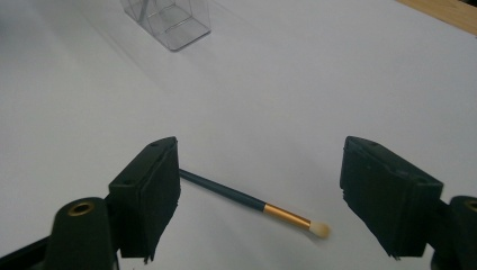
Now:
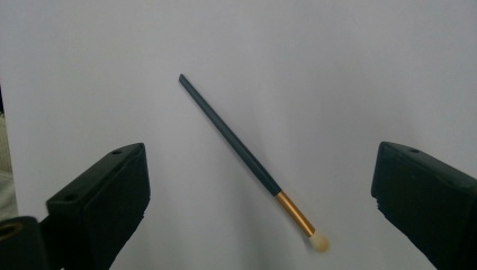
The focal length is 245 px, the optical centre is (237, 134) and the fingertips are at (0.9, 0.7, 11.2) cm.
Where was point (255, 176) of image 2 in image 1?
[239, 204]
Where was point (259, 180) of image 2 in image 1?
[246, 205]
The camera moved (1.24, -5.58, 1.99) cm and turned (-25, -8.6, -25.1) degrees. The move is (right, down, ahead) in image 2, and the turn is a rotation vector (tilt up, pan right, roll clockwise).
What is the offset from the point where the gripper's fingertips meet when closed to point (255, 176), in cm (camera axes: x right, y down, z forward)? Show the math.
Match in image 1: (239, 204)
Lens distortion: small
Corrected for the turn = (239, 204) rotated by (25, 8.6, 25.1) degrees = (269, 101)
Disparity in y = 101 - 176 = -75 px
Pixels from centre = 101 - 134 = -33 px
Depth = (focal length * move down - pixels from centre * move ahead) / disparity = (245 * (-5.58) - (-33) * 1.99) / (-75) = (-1367.1 - (-65.67)) / (-75) = -1301.43 / (-75) = 17.4 cm
Right of the camera = (x - centre x) * depth / focal length = (255 - 237) * 17.4 / 245 = 1.3 cm
Down from the camera = (y - centre y) * depth / focal length = (176 - 134) * 17.4 / 245 = 3.0 cm
Offset = (right, down, depth) - fingertips = (1.3, 3.0, 17.4) - (0.9, 0.7, 11.2) = (0.4, 2.3, 6.2) cm
If I closed now, would that point be between the fingertips? no
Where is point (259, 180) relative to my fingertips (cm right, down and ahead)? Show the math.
Match in image 1: (246, 205)
Lens distortion: small
Corrected for the turn = (246, 205) rotated by (25, 8.6, 25.1) degrees = (274, 104)
Disparity in y = 104 - 180 = -76 px
Pixels from centre = 104 - 134 = -30 px
Depth = (focal length * move down - pixels from centre * move ahead) / disparity = (245 * (-5.58) - (-30) * 1.99) / (-76) = (-1367.1 - (-59.7)) / (-76) = -1307.4 / (-76) = 17.2 cm
Right of the camera = (x - centre x) * depth / focal length = (259 - 237) * 17.2 / 245 = 1.5 cm
Down from the camera = (y - centre y) * depth / focal length = (180 - 134) * 17.2 / 245 = 3.2 cm
Offset = (right, down, depth) - fingertips = (1.5, 3.2, 17.2) - (0.9, 0.7, 11.2) = (0.6, 2.5, 6.0) cm
If I closed now, would that point be between the fingertips? no
